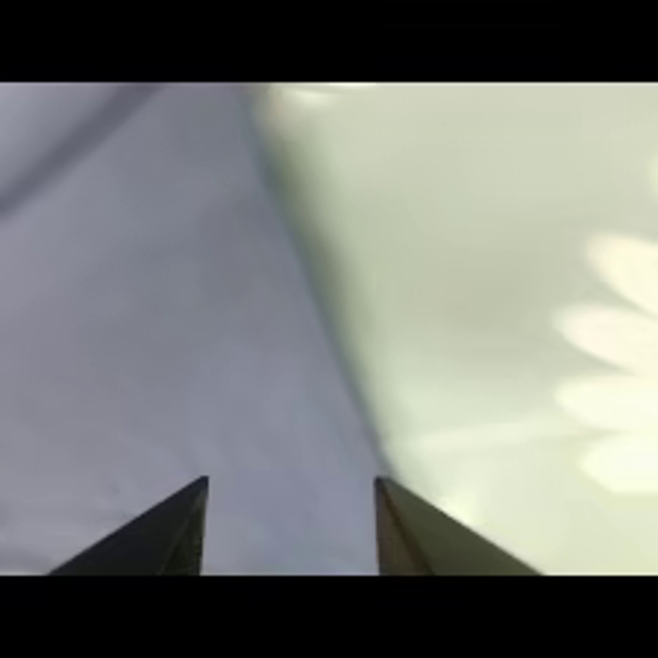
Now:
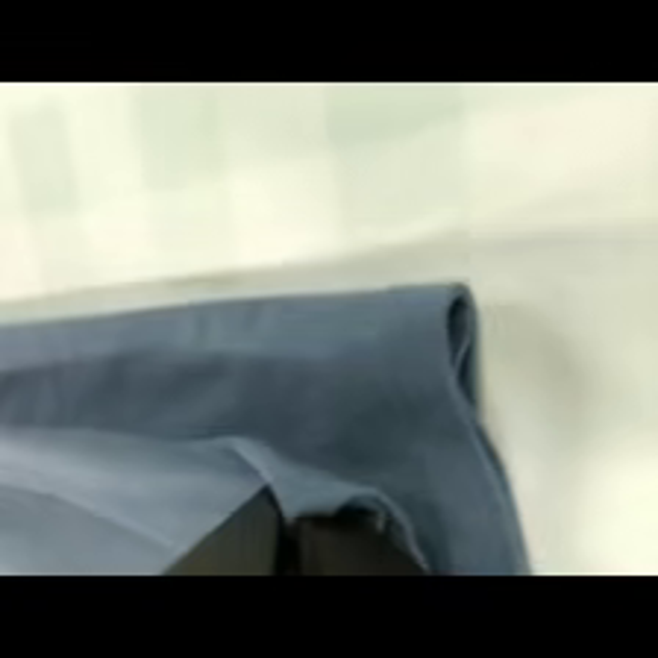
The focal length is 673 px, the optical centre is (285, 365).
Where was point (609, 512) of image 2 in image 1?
out of view
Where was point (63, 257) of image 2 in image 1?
out of view
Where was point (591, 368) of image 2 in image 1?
out of view
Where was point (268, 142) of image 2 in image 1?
out of view
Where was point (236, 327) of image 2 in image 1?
out of view
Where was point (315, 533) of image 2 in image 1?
on the gripper
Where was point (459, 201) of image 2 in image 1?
out of view
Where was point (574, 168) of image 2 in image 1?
out of view
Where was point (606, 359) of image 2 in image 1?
out of view
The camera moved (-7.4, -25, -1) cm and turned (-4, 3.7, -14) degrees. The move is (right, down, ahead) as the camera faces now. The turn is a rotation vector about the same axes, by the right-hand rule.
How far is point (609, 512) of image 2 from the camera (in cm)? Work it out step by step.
Match in image 1: out of view, so can't triangulate
Depth ~ 16.8 cm
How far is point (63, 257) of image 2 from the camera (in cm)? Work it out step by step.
Match in image 1: out of view, so can't triangulate
Depth ~ 28.3 cm
